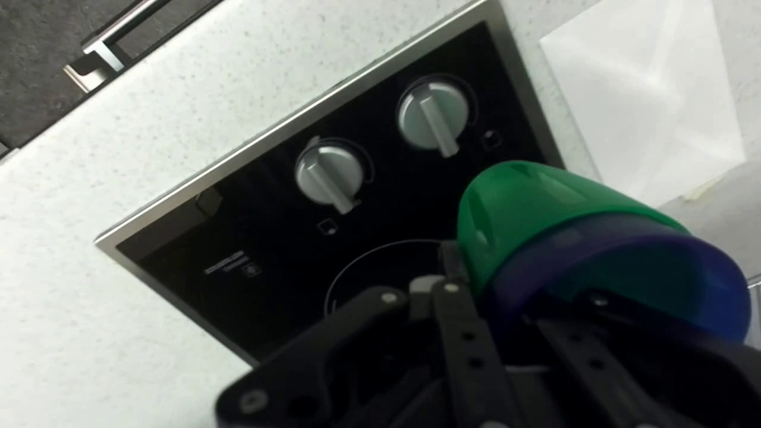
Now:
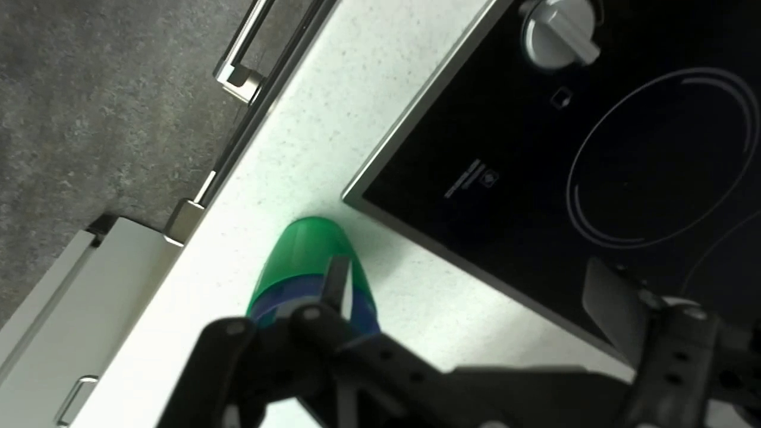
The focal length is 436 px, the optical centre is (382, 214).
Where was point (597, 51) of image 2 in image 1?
[351, 205]
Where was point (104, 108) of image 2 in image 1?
out of view
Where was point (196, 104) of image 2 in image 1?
hidden
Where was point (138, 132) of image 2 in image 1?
[25, 46]
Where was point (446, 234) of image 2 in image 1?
[201, 305]
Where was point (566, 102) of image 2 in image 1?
[332, 231]
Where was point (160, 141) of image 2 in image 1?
[49, 65]
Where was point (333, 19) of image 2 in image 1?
[111, 86]
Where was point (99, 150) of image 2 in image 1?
out of view
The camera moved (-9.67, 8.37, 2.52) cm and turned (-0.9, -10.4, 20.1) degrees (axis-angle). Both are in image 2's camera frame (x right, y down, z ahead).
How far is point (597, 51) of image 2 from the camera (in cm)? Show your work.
Same point in image 1: (351, 205)
Lens distortion: small
With the camera's turn undone = (351, 205) rotated by (0.9, 10.4, -20.1) degrees = (426, 196)
Disparity in x = 426 − 597 = -171 px
Pixels from centre = 426 − 382 = 44 px
Depth = (focal length × move right − pixels from centre × move ahead) / disparity = (436 × (-9.67) − 44 × 2.52) / (-171) = (-4216.12 − 110.88) / (-171) = -4327 / (-171) = 25.3 cm
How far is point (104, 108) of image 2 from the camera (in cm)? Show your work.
Same point in image 1: out of view, so can't triangulate
Depth by eye ≈ 113.3 cm
